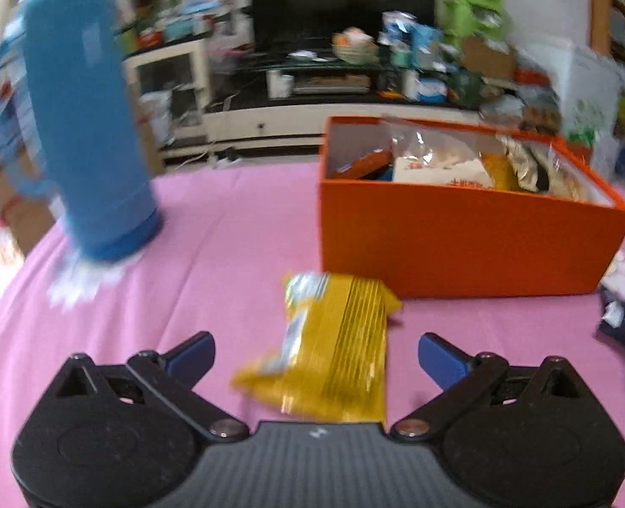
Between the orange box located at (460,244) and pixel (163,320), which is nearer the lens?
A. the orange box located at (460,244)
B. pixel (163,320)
A. the orange box located at (460,244)
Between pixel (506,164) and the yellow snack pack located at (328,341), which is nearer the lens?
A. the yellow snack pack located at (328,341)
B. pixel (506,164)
A. the yellow snack pack located at (328,341)
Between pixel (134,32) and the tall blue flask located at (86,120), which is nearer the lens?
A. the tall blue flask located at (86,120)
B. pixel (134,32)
A. the tall blue flask located at (86,120)
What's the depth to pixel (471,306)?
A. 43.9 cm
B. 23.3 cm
B. 23.3 cm
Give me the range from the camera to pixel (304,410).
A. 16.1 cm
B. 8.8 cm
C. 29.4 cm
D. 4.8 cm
A. 16.1 cm
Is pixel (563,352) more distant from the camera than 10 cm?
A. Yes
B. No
A. Yes
